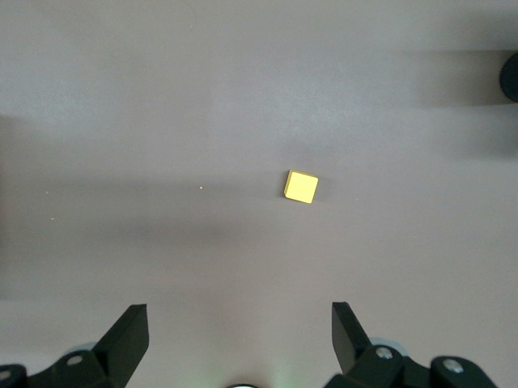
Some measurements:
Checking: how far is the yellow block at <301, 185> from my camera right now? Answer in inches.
22.9 inches
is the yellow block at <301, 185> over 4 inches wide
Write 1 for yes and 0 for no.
0
